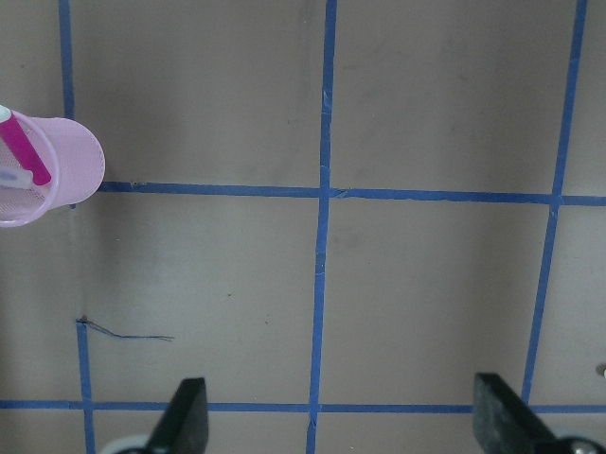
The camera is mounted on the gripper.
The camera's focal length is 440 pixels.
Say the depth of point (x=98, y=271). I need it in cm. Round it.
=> about 45 centimeters
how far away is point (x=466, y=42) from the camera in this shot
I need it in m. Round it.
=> about 0.42 meters
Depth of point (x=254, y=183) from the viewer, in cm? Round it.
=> about 43 centimeters
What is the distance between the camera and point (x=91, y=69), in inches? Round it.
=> about 16 inches
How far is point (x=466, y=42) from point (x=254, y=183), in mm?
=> about 244 millimeters
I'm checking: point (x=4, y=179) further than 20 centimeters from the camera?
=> yes
